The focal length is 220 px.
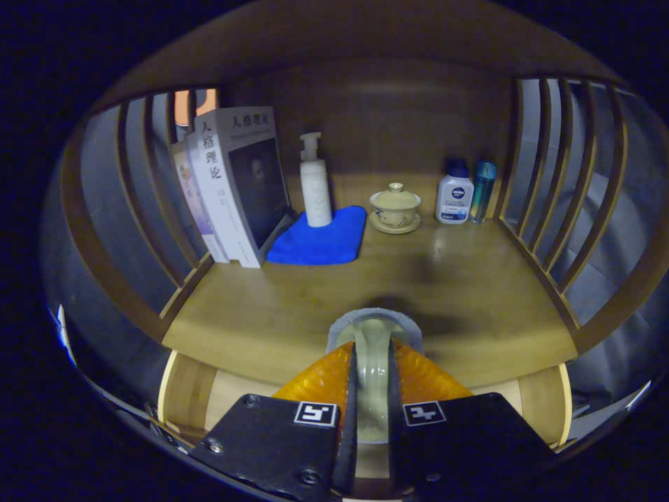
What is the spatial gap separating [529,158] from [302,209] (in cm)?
42.2

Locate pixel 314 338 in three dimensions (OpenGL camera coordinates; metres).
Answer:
(-0.023, -0.099, -0.209)

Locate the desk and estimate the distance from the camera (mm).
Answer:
(481, 293), 215 mm

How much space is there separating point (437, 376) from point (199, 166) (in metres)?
0.34

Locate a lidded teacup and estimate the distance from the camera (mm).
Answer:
[395,208], 312 mm

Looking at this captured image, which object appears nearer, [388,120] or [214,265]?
[388,120]

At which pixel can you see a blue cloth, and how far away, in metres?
[321,240], 0.327 metres

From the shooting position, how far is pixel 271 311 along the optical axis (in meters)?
0.25

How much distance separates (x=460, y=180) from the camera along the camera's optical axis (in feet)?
0.95

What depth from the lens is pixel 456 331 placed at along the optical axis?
184 mm

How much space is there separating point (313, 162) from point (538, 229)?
36.3cm

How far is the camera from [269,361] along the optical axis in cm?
19.1

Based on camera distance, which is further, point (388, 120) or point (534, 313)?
point (388, 120)

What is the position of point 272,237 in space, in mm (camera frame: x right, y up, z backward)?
(-105, 26, -364)

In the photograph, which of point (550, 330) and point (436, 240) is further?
point (436, 240)

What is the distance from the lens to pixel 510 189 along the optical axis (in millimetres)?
286

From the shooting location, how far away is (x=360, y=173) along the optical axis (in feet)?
1.18

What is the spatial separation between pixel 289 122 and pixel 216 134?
153mm

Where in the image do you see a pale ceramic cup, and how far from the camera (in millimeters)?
[373,362], 112 millimeters

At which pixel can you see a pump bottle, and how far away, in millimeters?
(316, 181), 345 millimeters

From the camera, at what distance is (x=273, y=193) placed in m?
0.37

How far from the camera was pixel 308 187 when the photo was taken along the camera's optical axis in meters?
0.35
